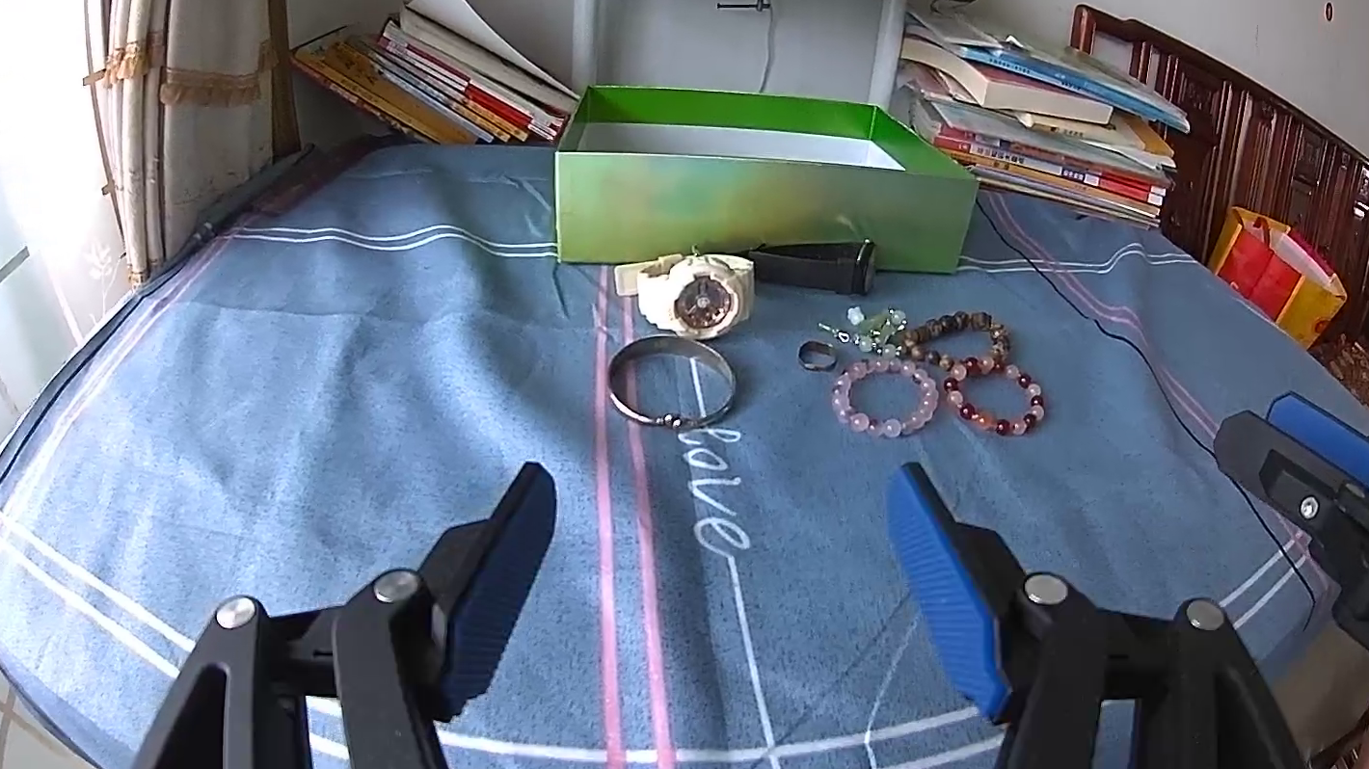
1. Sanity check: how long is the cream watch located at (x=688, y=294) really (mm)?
59 mm
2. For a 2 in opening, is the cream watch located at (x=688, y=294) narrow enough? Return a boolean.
true
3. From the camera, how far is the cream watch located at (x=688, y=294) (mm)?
294 mm
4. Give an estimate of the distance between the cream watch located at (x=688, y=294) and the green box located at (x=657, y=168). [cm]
8.6 cm
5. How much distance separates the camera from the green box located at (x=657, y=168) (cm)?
33.2 cm
